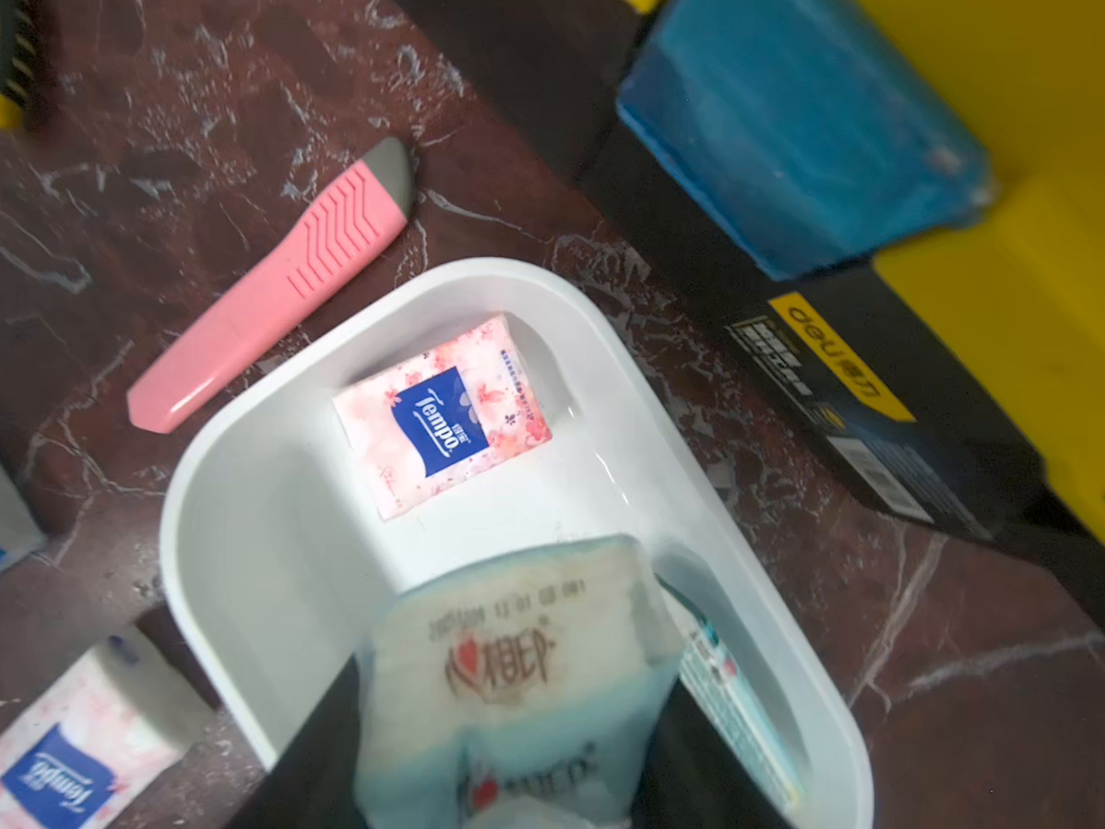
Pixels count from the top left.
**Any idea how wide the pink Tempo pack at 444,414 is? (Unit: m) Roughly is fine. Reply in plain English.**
The pink Tempo pack at 444,414 is roughly 0.05m across.

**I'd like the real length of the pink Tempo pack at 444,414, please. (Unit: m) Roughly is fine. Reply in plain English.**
The object referred to as the pink Tempo pack at 444,414 is roughly 0.07m long.

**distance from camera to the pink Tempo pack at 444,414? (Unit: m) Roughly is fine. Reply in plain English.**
The pink Tempo pack at 444,414 lies at roughly 0.20m from the camera.

